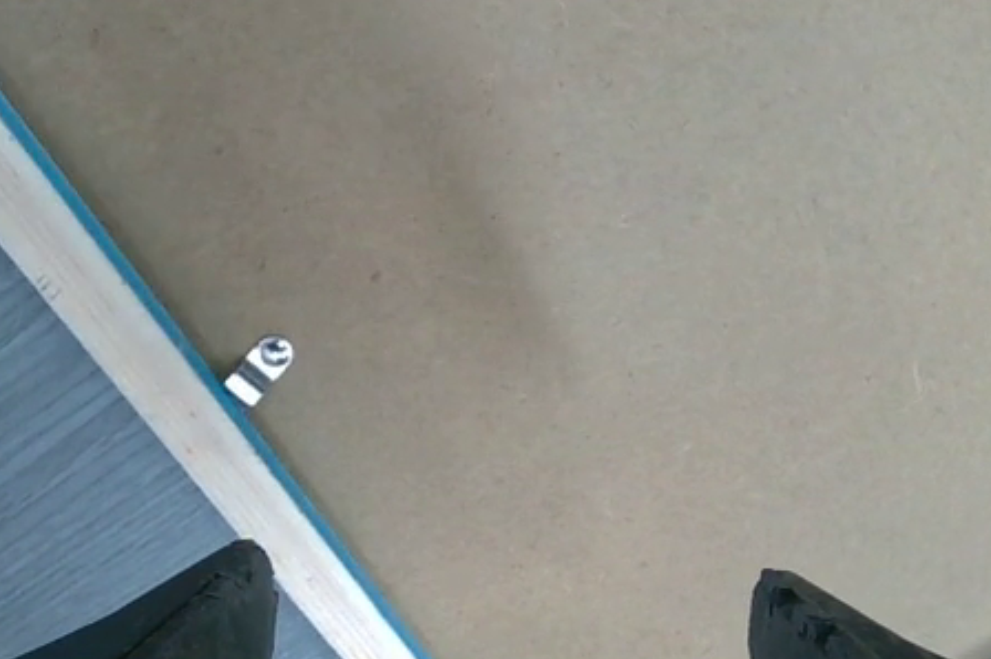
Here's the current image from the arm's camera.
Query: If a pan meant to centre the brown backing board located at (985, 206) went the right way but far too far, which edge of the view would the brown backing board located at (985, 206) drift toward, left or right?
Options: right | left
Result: left
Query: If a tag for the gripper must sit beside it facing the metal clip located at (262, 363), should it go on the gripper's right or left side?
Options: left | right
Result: left
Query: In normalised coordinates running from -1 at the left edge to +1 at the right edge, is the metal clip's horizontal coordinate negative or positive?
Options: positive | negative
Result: negative
